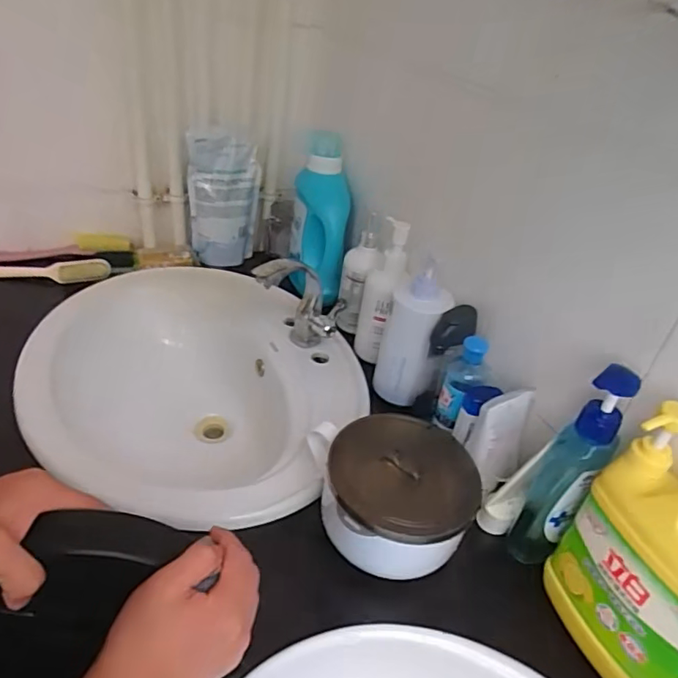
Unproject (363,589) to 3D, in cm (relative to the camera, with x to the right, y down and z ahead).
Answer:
(2.4, 24.5, 53.0)

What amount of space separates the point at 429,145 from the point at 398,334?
0.341 meters

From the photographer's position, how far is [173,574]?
0.353m

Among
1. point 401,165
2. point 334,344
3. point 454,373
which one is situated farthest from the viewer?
point 401,165

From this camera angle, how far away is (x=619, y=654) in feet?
1.520

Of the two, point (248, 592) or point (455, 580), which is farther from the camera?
point (455, 580)

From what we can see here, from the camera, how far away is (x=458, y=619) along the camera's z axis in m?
0.509

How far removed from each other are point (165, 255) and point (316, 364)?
15.05 inches

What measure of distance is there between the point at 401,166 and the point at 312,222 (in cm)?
18.4

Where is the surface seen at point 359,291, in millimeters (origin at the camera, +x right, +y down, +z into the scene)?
(33, -74, 852)

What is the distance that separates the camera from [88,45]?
3.028 feet

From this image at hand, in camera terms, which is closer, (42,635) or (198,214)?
(42,635)

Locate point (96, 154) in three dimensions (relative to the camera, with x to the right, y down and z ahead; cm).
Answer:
(-46.5, -35.3, 103.9)

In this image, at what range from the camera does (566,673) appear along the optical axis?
0.476 m

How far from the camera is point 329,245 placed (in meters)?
0.905

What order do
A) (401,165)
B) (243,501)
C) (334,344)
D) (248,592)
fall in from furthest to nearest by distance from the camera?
(401,165) → (334,344) → (243,501) → (248,592)

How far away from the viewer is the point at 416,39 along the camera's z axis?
0.692 meters

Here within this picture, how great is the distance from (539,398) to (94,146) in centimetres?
91.8

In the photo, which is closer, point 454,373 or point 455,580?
point 455,580

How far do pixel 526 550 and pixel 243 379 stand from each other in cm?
47.4

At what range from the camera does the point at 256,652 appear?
47.2cm

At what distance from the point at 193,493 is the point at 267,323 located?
1.104 feet

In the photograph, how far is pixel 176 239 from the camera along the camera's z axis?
3.454 feet
